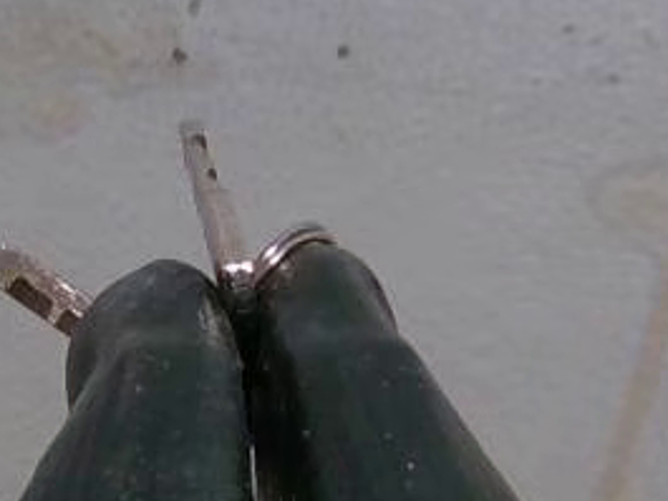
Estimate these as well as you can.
Input: Tell me how much more distant the spot at pixel (36, 11) is than the spot at pixel (470, 499).
Output: 27.1 centimeters
Input: nearer the camera? the spot at pixel (485, 469) or the spot at pixel (281, 285)
Output: the spot at pixel (485, 469)
Input: Depth reading at the spot at pixel (139, 36)?
Output: 34.1 centimeters
Input: Find the depth of the spot at pixel (303, 127).
Output: 35.2 centimeters
Input: Please report the distance between the lens and the spot at pixel (467, 298).
Output: 37.6 centimeters
Input: dist the spot at pixel (470, 499) to the spot at pixel (36, 11)?
Output: 30.8 centimeters
Input: what is distance between the spot at pixel (303, 127) and the spot at pixel (281, 285)
Output: 26.5 centimeters
